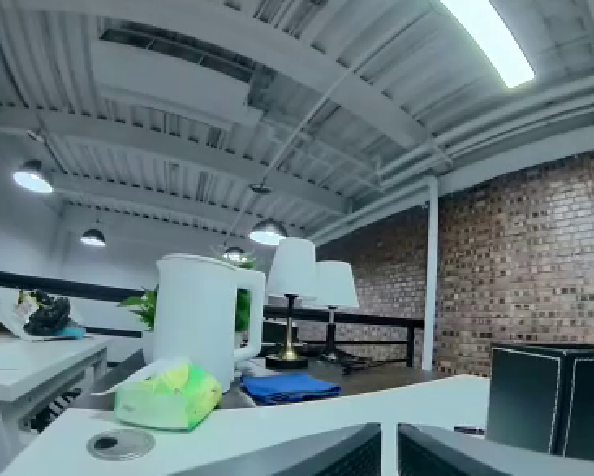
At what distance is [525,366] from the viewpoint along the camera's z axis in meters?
0.080

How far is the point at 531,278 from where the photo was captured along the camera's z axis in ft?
4.826

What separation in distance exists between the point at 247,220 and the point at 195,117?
332.0cm

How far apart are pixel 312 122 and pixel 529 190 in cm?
249.7

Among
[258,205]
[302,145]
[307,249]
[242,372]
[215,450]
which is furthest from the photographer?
[258,205]

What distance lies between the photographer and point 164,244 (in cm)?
565.9

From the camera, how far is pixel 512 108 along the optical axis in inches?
60.32

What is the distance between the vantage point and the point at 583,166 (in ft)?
4.229

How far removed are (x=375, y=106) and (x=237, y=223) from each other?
4248 millimetres

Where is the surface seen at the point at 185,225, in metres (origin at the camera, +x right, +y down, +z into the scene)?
(-2.562, -0.358, 5.971)

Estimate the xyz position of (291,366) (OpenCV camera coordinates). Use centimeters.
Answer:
(-3.4, 36.5, 66.6)

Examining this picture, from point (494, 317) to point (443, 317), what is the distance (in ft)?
1.816

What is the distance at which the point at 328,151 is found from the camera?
11.269 feet

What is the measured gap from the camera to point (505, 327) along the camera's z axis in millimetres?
1540

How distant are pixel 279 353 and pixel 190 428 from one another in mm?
514

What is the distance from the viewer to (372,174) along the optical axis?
143.53 inches

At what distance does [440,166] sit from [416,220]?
2.456ft

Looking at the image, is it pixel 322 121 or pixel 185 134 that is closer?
pixel 322 121

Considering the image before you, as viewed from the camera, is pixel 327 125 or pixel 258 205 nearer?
pixel 327 125

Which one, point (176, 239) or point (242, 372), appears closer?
point (242, 372)

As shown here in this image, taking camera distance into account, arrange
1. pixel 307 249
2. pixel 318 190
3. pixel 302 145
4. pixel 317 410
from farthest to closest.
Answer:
pixel 318 190
pixel 302 145
pixel 307 249
pixel 317 410

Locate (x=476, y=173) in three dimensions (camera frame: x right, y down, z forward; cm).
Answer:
(190.8, -85.3, 230.3)

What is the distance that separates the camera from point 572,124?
4.674 ft
